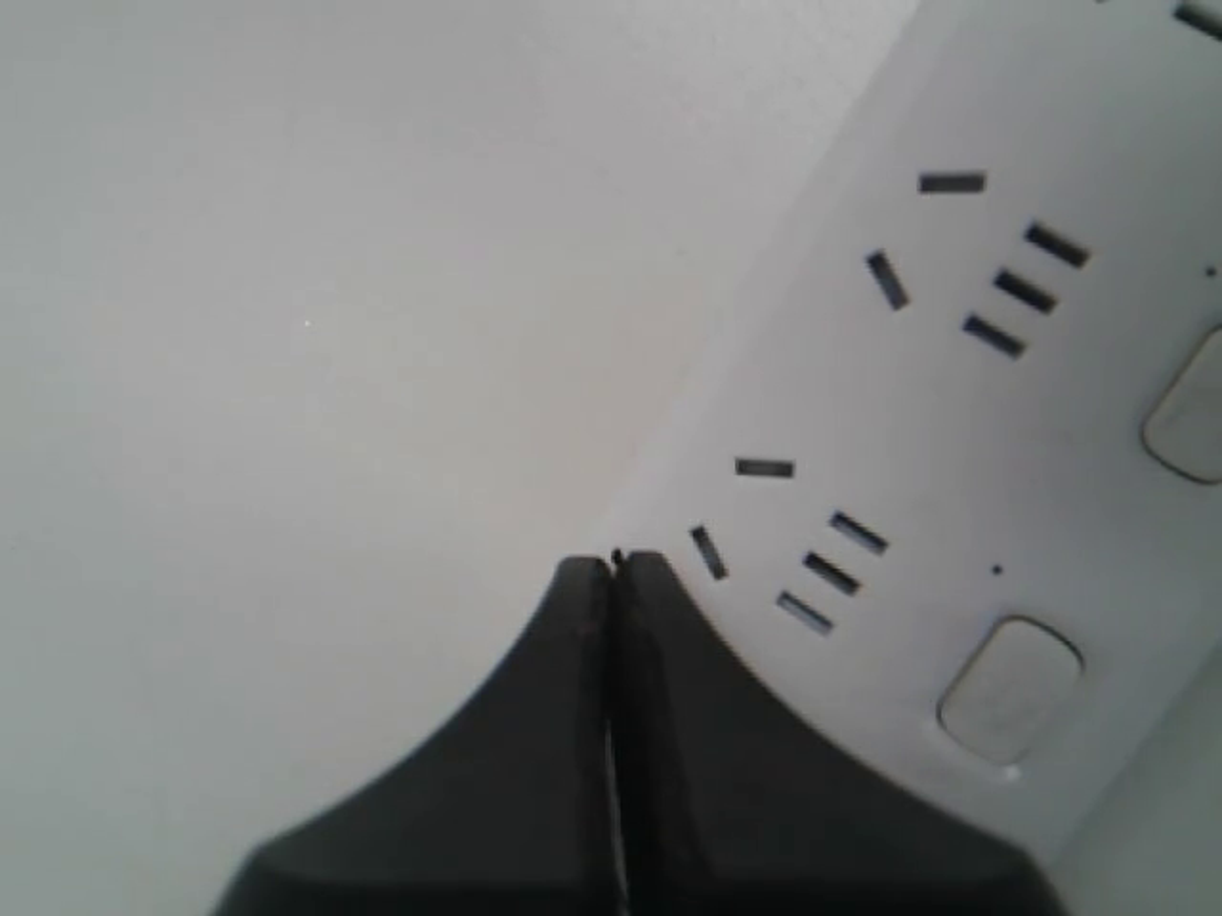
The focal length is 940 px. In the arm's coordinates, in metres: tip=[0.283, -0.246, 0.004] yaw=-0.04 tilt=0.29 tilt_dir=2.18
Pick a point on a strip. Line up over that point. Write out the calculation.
Strip: pixel (995, 336)
Going straight down, the gripper lands at: (645, 606)
Error right in the picture ≈ 0.040 m
Error up in the picture ≈ 0.044 m
Picture right, in the arm's axes = (cos(yaw), sin(yaw)) = (cos(-0.04), sin(-0.04)) = (0.999, -0.040)
Picture up, in the arm's axes = (-sin(yaw), cos(yaw)) = (0.040, 0.999)
Move = error right · picture right + error up · picture up = 0.040 · (0.999, -0.040) + 0.044 · (0.040, 0.999) = (0.042, 0.042) m
Target = tip + move = (0.283, -0.246) + (0.042, 0.042) = (0.325, -0.204) m
Length of the move = √(0.042² + 0.042²) = 0.059 m
Already lined up (within 0.02 m)? 0.059 ≥ 0.02, so no
